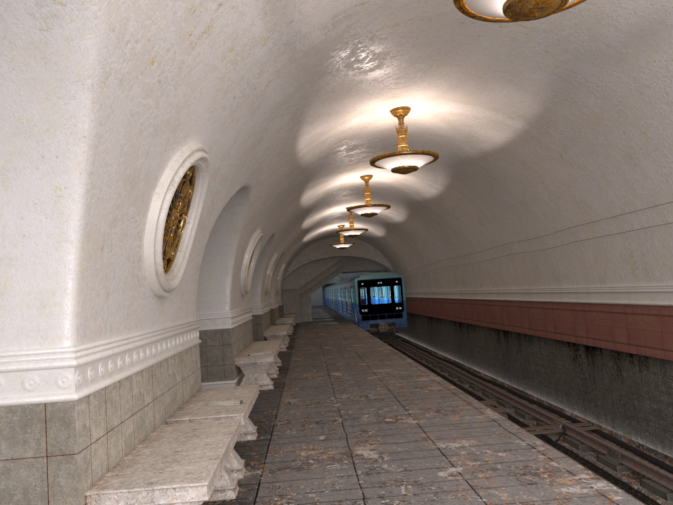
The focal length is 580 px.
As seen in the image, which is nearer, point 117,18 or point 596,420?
point 117,18

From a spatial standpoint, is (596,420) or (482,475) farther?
(596,420)

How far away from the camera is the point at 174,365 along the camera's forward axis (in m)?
4.99

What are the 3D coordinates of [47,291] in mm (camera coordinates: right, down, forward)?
(-1433, 194, 2891)

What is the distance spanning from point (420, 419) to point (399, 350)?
17.5 metres

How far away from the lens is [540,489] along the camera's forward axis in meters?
3.91

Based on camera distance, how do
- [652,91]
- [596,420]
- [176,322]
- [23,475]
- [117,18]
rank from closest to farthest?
[117,18] < [23,475] < [176,322] < [652,91] < [596,420]

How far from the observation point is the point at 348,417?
6526 mm

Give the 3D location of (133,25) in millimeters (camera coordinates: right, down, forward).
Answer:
(-951, -1065, 2734)

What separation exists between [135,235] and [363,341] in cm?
1269

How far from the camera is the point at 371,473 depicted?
14.7ft

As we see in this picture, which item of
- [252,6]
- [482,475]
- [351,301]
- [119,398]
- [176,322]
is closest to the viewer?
[119,398]

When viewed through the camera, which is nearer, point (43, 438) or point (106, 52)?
point (106, 52)

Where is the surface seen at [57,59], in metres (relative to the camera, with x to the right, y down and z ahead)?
(-1.21, -0.84, 2.53)

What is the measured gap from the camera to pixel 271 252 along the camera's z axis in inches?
600

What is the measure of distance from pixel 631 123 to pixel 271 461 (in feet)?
17.1

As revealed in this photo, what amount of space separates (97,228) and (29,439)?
110 cm

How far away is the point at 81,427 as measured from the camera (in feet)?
9.58

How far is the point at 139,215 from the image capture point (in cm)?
379

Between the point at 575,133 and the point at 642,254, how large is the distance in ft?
5.86

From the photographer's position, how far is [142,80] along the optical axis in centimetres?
310

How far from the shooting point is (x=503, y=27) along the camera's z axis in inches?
232

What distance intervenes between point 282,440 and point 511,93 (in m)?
5.03
